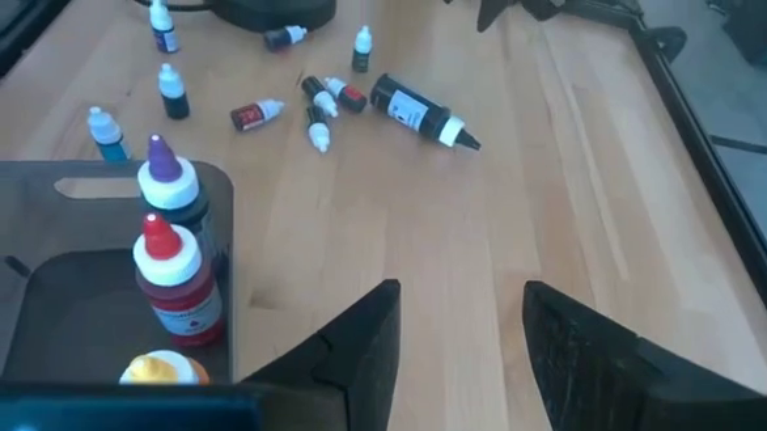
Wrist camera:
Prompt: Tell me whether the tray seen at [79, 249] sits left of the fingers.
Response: yes

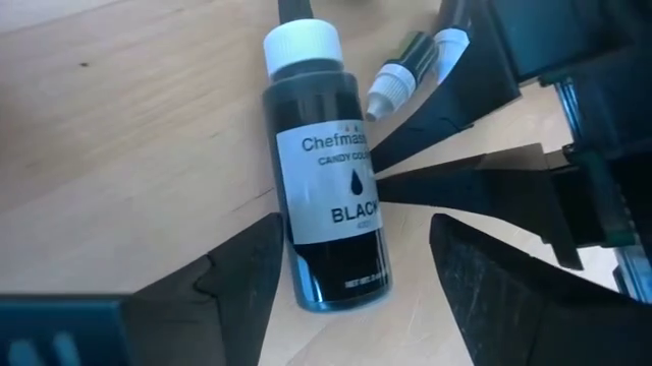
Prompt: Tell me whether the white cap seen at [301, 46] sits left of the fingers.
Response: yes

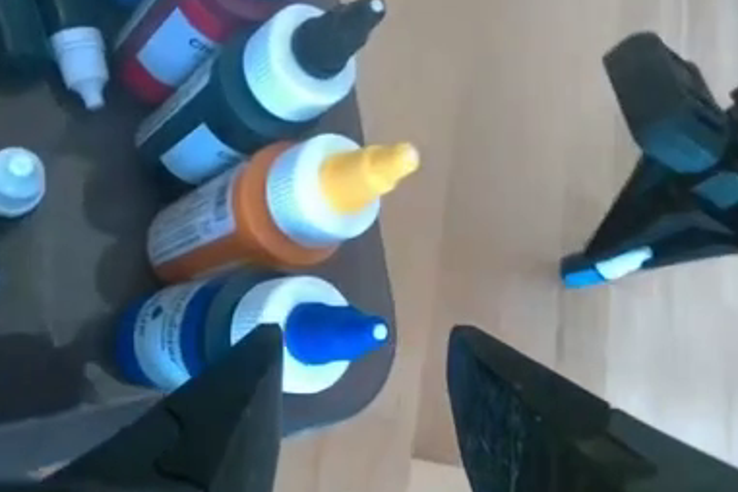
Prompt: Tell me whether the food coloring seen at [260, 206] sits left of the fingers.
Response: yes

